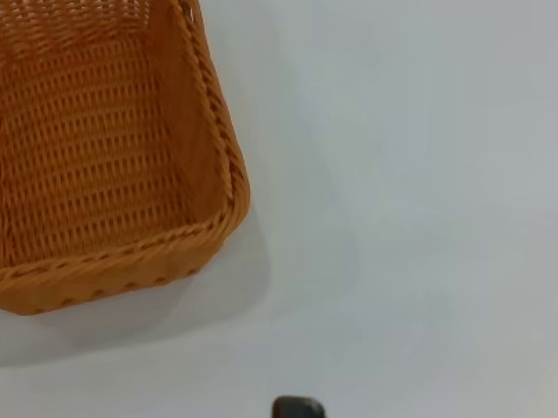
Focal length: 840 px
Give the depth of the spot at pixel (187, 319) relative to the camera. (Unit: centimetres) 52.5
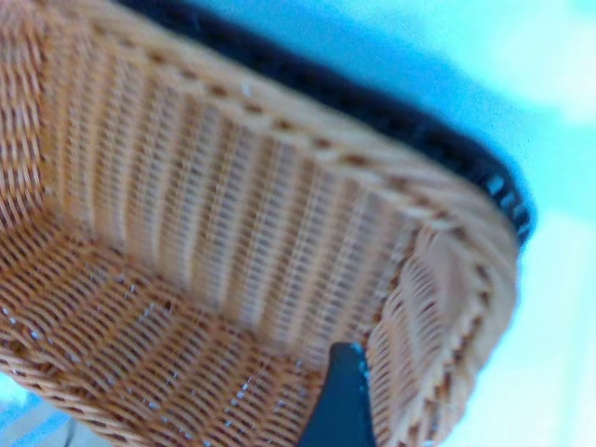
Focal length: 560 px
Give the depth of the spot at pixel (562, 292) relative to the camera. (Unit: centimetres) 30.6
